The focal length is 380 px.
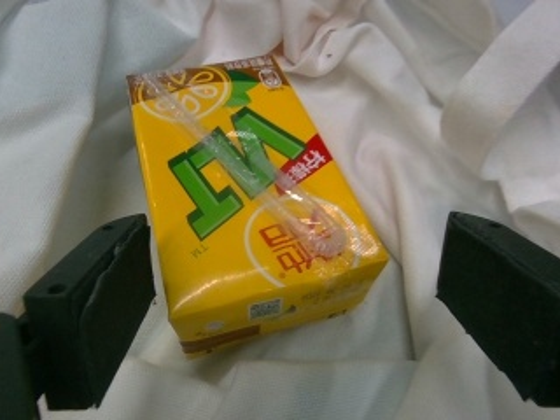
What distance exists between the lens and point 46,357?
0.059 m

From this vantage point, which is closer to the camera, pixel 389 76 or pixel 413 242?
pixel 413 242

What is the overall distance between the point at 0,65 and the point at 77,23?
3.3 cm

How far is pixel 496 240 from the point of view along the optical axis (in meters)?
0.079

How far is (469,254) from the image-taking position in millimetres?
82

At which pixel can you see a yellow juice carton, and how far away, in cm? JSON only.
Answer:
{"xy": [247, 202], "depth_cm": 11.9}

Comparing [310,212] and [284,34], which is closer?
[310,212]

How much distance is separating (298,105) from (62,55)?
0.092 meters

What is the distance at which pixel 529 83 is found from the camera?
13.0 cm

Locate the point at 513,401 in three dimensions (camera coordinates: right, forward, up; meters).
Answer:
(0.070, 0.118, -0.058)

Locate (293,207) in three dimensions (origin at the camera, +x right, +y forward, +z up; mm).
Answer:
(4, 120, 1)

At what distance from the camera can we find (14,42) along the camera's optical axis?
13.3 cm

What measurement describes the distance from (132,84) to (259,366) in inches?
4.51

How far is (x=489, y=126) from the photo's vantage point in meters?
0.139

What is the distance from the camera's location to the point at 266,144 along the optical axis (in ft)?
0.441

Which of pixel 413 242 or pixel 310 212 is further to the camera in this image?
pixel 413 242

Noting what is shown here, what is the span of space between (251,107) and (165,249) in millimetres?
66

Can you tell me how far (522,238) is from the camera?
0.081m
